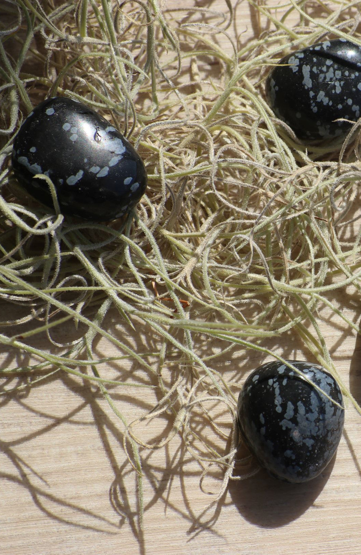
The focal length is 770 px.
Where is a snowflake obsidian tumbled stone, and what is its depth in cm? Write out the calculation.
Location: (78, 161)
Edges: (23, 123), (136, 202)
Size in pixels = √((136 - 23)² + (202 - 123)²) = 138 px
Physical size ≈ 2.5 cm
Depth = focal length × physical size / size in pixels = 770 × 2.5 / 138 = 13.9 cm
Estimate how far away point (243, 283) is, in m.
0.156
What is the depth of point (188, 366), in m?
0.154
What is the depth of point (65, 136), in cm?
13.8
